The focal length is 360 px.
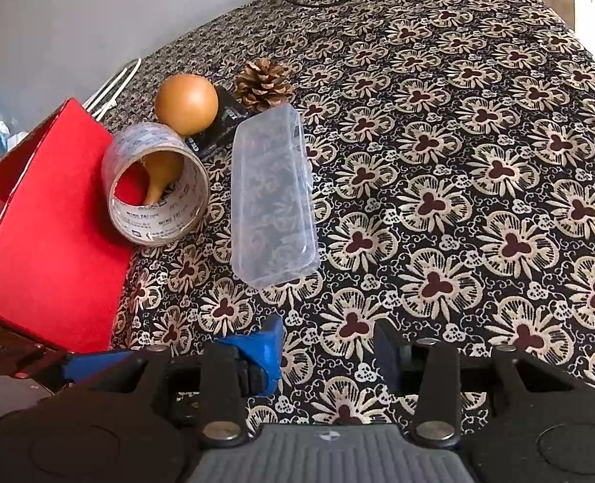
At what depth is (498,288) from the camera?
0.512ft

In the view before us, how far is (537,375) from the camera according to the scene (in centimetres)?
6.8

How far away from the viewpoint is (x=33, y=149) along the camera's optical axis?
293mm

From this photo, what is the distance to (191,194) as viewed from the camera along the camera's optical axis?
11.63 inches

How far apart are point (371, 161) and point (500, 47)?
0.510ft

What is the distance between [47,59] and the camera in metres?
0.619

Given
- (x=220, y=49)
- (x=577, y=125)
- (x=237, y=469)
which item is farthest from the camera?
(x=220, y=49)

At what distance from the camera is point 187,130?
0.931ft

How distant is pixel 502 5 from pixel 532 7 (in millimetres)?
31

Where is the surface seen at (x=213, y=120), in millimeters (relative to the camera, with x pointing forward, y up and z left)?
(296, 103, 74)

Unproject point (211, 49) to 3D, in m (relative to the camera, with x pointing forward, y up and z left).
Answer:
(0.471, 0.279, 0.131)

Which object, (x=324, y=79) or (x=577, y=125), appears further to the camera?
(x=324, y=79)

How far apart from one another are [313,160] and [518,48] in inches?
7.60

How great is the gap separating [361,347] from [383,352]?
6.9 centimetres

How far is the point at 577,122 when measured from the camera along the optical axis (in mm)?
173

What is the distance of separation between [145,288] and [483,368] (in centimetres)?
25.2

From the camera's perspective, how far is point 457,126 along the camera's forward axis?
0.701 feet

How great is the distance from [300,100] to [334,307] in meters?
0.191

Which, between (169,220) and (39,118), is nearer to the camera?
(169,220)

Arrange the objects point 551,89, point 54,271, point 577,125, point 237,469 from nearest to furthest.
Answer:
point 237,469 → point 577,125 → point 551,89 → point 54,271

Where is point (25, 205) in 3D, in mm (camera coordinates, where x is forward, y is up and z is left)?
(206, 24, 195)

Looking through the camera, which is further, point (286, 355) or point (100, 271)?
point (100, 271)

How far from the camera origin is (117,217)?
247mm
